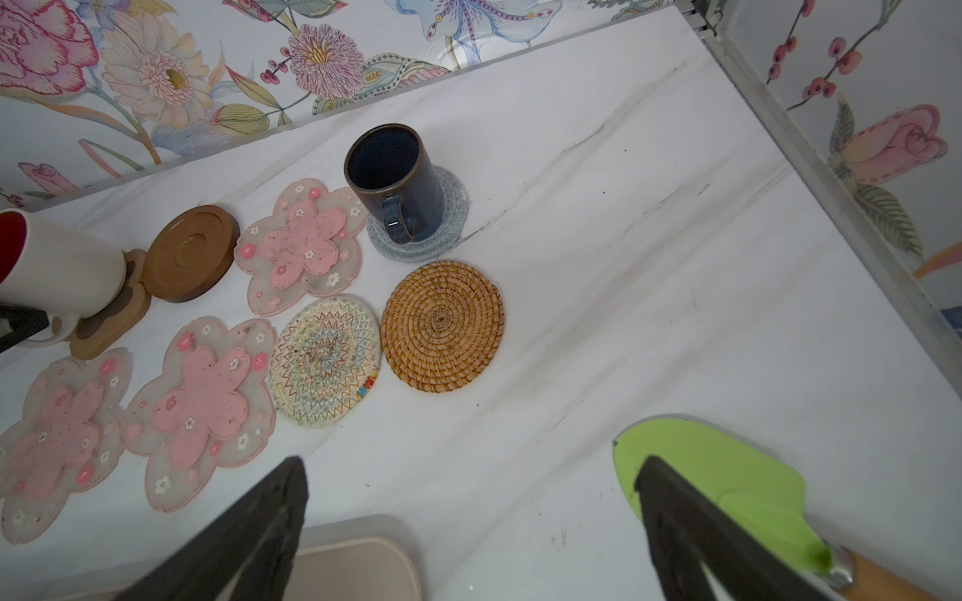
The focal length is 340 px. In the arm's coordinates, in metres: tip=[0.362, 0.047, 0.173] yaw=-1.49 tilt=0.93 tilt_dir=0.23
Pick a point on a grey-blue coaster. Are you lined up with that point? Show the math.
Grey-blue coaster: pixel (436, 245)
Going straight down, the gripper lands at: (511, 464)
Offset right in the picture: about -0.058 m
Offset up in the picture: about 0.170 m
Picture right, in the arm's axes = (cos(yaw), sin(yaw)) = (cos(-1.49), sin(-1.49)) = (0.081, -0.997)
Picture up, in the arm's axes = (-sin(yaw), cos(yaw)) = (0.997, 0.081)
Move = offset right * picture right + offset up * picture up = -0.058 * (0.081, -0.997) + 0.170 * (0.997, 0.081) = (0.165, 0.072) m
New position = tip + move = (0.362, 0.047) + (0.165, 0.072) = (0.527, 0.119) m
Length of the move = sqrt(0.165^2 + 0.072^2) = 0.180 m
Lined up (within 0.02 m)? 0.180 >= 0.02, so no
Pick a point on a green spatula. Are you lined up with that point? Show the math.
Green spatula: pixel (756, 489)
Going straight down, the gripper lands at: (511, 464)
Offset right in the picture: about 0.142 m
Offset up in the picture: about -0.013 m
Picture right, in the arm's axes = (cos(yaw), sin(yaw)) = (cos(-1.49), sin(-1.49)) = (0.081, -0.997)
Picture up, in the arm's axes = (-sin(yaw), cos(yaw)) = (0.997, 0.081)
Move = offset right * picture right + offset up * picture up = 0.142 * (0.081, -0.997) + (-0.013) * (0.997, 0.081) = (-0.001, -0.143) m
New position = tip + move = (0.362, 0.047) + (-0.001, -0.143) = (0.361, -0.096) m
Length of the move = sqrt((-0.001)^2 + (-0.143)^2) = 0.143 m
Lined up (within 0.02 m)? 0.143 >= 0.02, so no
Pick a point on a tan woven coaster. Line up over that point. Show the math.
Tan woven coaster: pixel (442, 322)
Going straight down, the gripper lands at: (511, 464)
Offset right in the picture: about -0.052 m
Offset up in the picture: about 0.102 m
Picture right, in the arm's axes = (cos(yaw), sin(yaw)) = (cos(-1.49), sin(-1.49)) = (0.081, -0.997)
Picture up, in the arm's axes = (-sin(yaw), cos(yaw)) = (0.997, 0.081)
Move = offset right * picture right + offset up * picture up = -0.052 * (0.081, -0.997) + 0.102 * (0.997, 0.081) = (0.097, 0.060) m
New position = tip + move = (0.362, 0.047) + (0.097, 0.060) = (0.459, 0.107) m
Length of the move = sqrt(0.097^2 + 0.060^2) = 0.114 m
Already lined up (within 0.02 m)? 0.114 >= 0.02, so no
